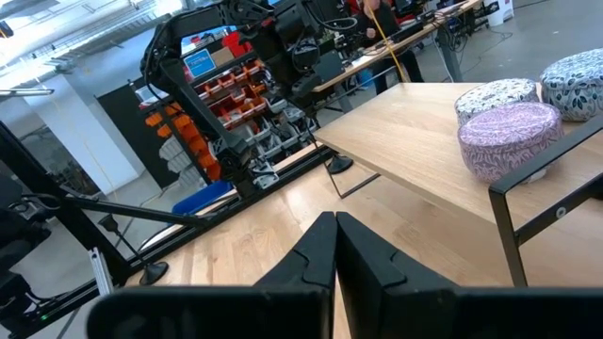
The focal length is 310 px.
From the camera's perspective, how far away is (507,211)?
0.17 metres

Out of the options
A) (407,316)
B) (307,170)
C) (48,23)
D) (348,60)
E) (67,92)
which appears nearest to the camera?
(407,316)

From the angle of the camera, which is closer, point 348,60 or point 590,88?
point 590,88

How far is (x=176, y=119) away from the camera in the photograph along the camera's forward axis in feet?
8.69

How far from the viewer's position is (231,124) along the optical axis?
8.057ft

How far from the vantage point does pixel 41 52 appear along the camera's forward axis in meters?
4.14

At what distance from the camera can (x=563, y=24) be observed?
3.16 meters

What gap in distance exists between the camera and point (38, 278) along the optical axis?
3.28 metres

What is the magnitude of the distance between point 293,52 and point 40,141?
17.644 feet

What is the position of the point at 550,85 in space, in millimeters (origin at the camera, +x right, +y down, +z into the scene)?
(196, -69, 239)

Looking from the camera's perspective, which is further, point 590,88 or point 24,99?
point 24,99

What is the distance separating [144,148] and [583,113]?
4487 mm

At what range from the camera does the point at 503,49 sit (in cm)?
332.9

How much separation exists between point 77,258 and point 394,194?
3913 mm

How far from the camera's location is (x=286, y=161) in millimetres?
909

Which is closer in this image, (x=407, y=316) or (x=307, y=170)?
(x=407, y=316)

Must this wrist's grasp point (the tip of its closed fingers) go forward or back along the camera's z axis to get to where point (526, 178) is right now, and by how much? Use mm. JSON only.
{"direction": "forward", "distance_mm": 64}

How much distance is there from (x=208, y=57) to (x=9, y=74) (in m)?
3.81

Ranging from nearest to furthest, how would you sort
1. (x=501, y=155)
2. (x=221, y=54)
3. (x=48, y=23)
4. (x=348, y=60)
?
(x=501, y=155) → (x=221, y=54) → (x=348, y=60) → (x=48, y=23)

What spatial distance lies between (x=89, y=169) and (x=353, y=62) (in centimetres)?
426.6

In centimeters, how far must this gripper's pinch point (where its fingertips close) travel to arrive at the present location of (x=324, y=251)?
3.6

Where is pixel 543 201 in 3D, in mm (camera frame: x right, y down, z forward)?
(154, 18, 194)

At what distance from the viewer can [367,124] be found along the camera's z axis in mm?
457

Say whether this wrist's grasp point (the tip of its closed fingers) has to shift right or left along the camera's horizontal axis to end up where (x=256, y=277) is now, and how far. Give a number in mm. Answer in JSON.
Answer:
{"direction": "left", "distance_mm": 89}

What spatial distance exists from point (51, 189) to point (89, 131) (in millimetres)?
4724

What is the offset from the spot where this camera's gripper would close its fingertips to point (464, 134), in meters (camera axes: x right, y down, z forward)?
(0.110, -0.047, 0.117)

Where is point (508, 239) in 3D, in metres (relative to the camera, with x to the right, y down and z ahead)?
(0.125, 0.041, 0.184)
